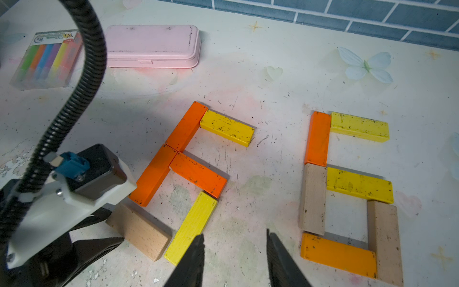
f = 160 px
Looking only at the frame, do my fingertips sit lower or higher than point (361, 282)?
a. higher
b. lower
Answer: a
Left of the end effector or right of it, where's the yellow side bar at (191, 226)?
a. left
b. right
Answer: a
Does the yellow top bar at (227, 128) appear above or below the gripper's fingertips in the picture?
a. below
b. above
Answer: b
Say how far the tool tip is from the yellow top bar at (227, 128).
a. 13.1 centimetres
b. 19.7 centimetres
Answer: b
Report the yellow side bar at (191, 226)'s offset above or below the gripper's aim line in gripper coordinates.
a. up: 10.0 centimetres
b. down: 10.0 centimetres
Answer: b
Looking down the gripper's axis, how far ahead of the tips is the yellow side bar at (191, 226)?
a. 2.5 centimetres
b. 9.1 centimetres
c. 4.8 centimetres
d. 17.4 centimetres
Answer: b
